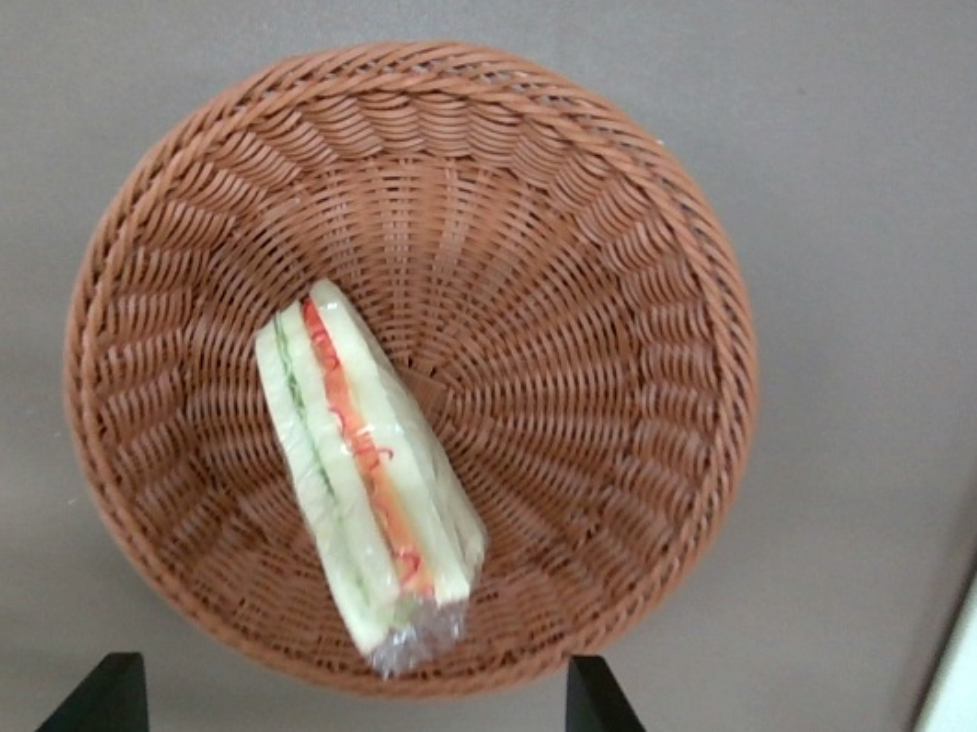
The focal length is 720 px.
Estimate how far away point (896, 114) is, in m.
0.305
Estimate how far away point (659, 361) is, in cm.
32.4
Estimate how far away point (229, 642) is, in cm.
34.8
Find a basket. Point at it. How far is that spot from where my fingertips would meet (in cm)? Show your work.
Where the fingertips would meet: pixel (362, 664), depth ≈ 16.3 cm
Basket: pixel (534, 262), depth ≈ 31.7 cm
Forward = object depth - fingertip depth = 31.7 - 16.3 = 15.4 cm
Right of the fingertips ≈ 6.5 cm
Down from the fingertips ≈ -13.0 cm
Distance = √(forward² + right² + down²) = √(15.4² + 6.5² + (-13.0)²) = 21.2 cm
